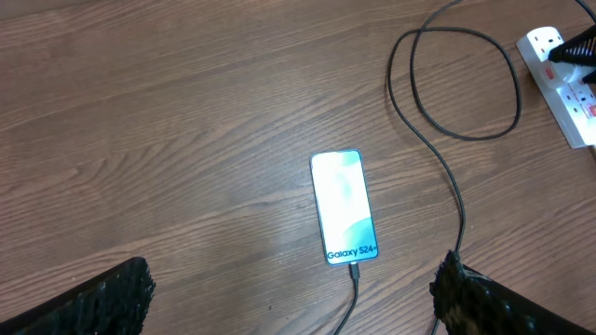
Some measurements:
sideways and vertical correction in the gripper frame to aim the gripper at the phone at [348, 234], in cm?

Move 7.1 cm to the right and 20.0 cm down.

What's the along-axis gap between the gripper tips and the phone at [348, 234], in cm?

27.2 cm more.

